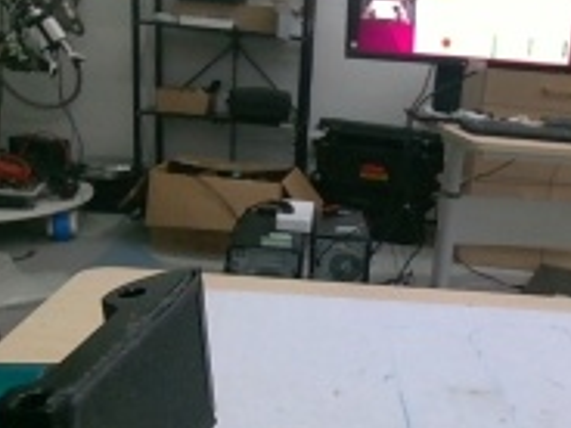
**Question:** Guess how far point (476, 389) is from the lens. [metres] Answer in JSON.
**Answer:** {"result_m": 0.33}

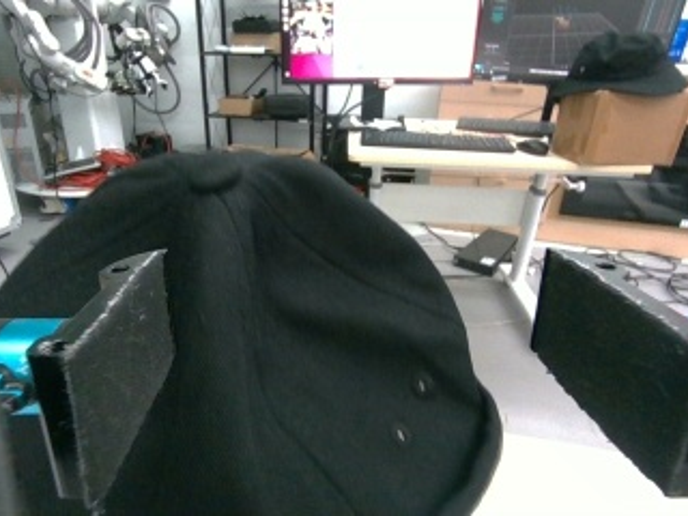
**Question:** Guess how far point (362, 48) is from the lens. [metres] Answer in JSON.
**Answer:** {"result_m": 1.50}

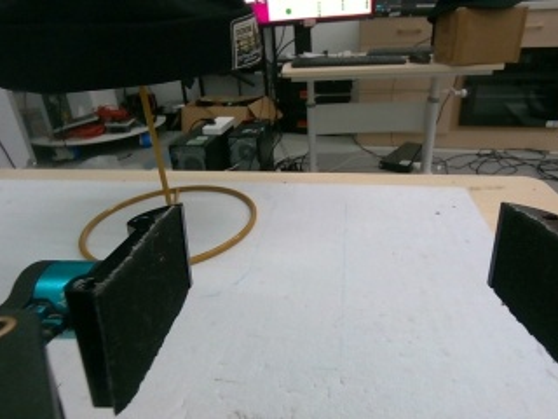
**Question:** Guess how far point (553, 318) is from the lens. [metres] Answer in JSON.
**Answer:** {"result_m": 0.08}

